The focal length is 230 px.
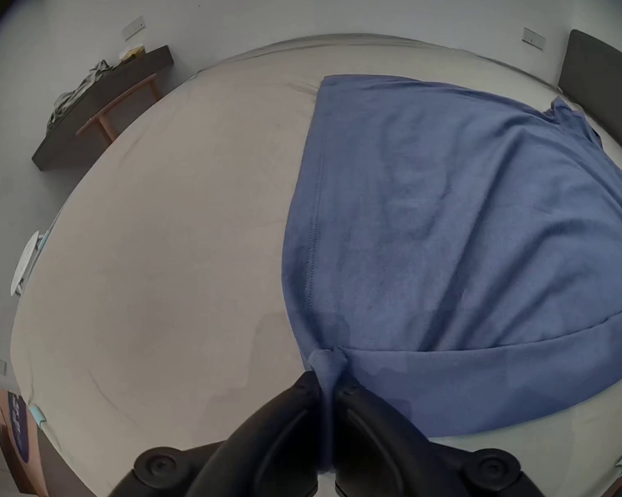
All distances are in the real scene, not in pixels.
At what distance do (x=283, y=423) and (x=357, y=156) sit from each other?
0.648ft

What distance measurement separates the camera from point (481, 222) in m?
0.135

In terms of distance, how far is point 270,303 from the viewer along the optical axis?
0.425 feet

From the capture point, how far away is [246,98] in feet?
1.129

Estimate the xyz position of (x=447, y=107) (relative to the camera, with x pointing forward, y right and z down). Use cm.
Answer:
(24.8, 18.3, -20.4)

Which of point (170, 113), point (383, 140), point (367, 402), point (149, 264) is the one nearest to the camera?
point (367, 402)

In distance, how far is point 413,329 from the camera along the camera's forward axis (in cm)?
11.0

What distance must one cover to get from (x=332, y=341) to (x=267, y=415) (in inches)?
2.23

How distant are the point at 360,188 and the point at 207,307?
135mm

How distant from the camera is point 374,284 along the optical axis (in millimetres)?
127

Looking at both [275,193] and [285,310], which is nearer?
[285,310]

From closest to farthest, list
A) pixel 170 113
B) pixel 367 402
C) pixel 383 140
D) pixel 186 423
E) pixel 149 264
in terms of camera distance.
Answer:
pixel 367 402
pixel 186 423
pixel 149 264
pixel 383 140
pixel 170 113

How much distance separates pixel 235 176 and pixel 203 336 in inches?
5.73

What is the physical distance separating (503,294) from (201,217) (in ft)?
0.751

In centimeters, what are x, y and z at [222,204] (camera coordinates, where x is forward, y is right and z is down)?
(18.5, -7.4, -3.8)

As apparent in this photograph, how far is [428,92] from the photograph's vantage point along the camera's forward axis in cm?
28.3

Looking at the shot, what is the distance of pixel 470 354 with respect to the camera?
0.095 m

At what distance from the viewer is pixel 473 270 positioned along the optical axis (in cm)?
12.0

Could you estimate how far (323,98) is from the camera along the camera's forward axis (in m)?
0.288

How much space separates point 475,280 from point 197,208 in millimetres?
220

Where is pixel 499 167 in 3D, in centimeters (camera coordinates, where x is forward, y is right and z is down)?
(16.4, 17.6, -8.4)

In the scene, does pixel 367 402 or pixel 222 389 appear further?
pixel 222 389

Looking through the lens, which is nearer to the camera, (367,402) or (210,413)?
(367,402)
